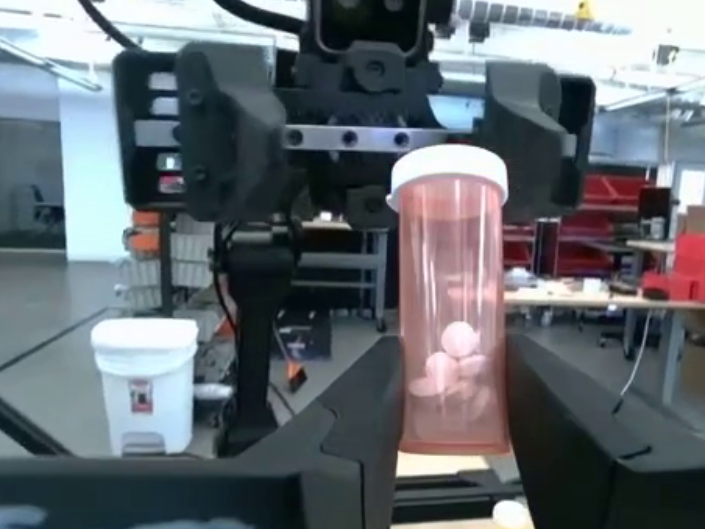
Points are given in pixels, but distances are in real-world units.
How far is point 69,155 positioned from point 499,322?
6.33 meters

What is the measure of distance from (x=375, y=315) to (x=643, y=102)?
3.41 meters

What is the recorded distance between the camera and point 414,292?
10.0cm

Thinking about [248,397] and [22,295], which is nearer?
[248,397]

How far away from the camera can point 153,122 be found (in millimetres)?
194

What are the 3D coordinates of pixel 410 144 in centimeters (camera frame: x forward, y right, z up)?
(20.0, 2.4, 4.8)

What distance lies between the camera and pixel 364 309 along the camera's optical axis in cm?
464.6

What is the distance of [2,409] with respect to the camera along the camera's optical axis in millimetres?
640

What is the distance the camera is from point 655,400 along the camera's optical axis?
9.881 ft

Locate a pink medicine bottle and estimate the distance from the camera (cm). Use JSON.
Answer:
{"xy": [449, 319], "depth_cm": 9.7}

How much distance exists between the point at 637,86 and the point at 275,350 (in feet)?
13.86

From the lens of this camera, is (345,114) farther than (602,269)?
No

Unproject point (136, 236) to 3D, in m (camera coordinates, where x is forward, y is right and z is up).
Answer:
(2.582, -1.053, 0.137)

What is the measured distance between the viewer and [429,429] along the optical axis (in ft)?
0.30

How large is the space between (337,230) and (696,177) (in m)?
3.63

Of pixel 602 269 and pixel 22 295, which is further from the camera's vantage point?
pixel 22 295

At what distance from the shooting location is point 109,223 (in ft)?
18.75

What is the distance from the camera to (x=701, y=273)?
2.55 metres
